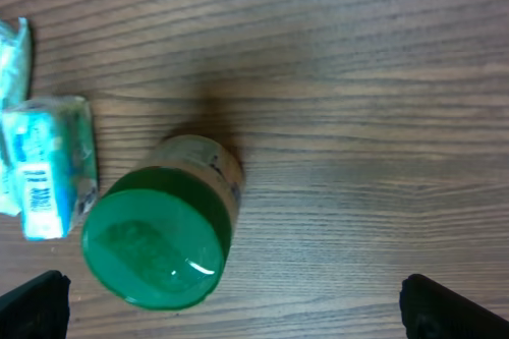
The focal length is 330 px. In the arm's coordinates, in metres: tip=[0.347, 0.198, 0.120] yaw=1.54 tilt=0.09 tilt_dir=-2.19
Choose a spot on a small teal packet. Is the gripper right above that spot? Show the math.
Small teal packet: pixel (48, 123)
Spot straight below the gripper: (259, 150)
Offset right in the picture ≈ -0.107 m
Offset up in the picture ≈ 0.026 m
Picture right, in the arm's axes = (cos(yaw), sin(yaw)) = (cos(1.54), sin(1.54)) = (0.031, 1.000)
Picture up, in the arm's axes = (-sin(yaw), cos(yaw)) = (-1.000, 0.031)
Move = offset right × picture right + offset up × picture up = -0.107 × (0.031, 1.000) + 0.026 × (-1.000, 0.031) = (-0.029, -0.106) m
Goal = tip + move = (0.347, 0.198) + (-0.029, -0.106) = (0.318, 0.092) m
Distance to move = √((-0.029)² + (-0.106)²) = 0.110 m
Lined up (within 0.02 m)? 0.110 ≥ 0.02, so no
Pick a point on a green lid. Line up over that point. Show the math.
Green lid: pixel (155, 237)
Spot straight below the gripper: (259, 150)
Offset right in the picture ≈ -0.041 m
Offset up in the picture ≈ -0.013 m
Picture right, in the arm's axes = (cos(yaw), sin(yaw)) = (cos(1.54), sin(1.54)) = (0.031, 1.000)
Picture up, in the arm's axes = (-sin(yaw), cos(yaw)) = (-1.000, 0.031)
Move = offset right × picture right + offset up × picture up = -0.041 × (0.031, 1.000) + (-0.013) × (-1.000, 0.031) = (0.012, -0.041) m
Goal = tip + move = (0.347, 0.198) + (0.012, -0.041) = (0.359, 0.157) m
Distance to move = √(0.012² + (-0.041)²) = 0.043 m
Lined up to begin with (within 0.02 m)? 0.043 ≥ 0.02, so no
